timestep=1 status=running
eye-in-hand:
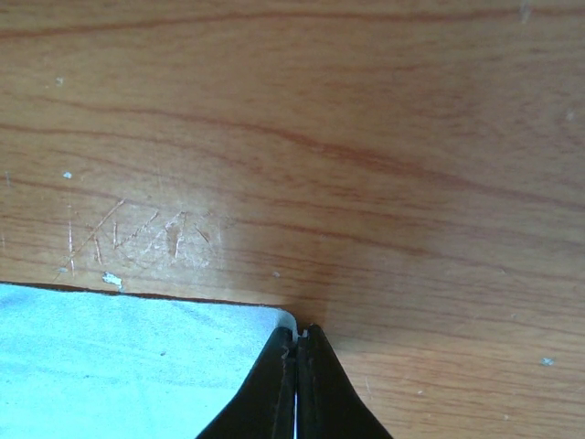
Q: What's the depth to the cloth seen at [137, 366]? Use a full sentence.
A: The camera sees the cloth seen at [137, 366] at a depth of 10.8 centimeters.
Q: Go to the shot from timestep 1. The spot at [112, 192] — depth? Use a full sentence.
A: From where the picture was taken, the spot at [112, 192] is about 8.0 centimeters away.
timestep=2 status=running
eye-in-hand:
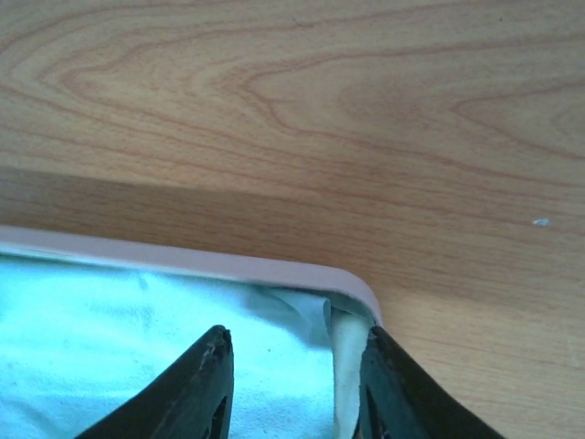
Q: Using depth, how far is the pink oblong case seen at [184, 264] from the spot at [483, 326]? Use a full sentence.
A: The spot at [483, 326] lies at a distance from the pink oblong case seen at [184, 264] of about 10.0 centimeters.
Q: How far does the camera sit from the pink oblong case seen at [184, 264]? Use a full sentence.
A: In camera coordinates, the pink oblong case seen at [184, 264] has a depth of 11.8 centimeters.
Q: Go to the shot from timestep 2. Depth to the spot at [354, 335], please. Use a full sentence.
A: In camera coordinates, the spot at [354, 335] has a depth of 11.3 centimeters.
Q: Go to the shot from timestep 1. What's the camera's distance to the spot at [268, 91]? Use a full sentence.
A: Measured from the camera, the spot at [268, 91] is 6.8 centimeters away.
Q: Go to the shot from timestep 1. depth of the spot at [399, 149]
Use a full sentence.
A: Relative to the camera, the spot at [399, 149] sits at a depth of 7.1 centimeters.
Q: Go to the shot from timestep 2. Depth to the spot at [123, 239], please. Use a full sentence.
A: The spot at [123, 239] lies at roughly 12.7 centimeters from the camera.
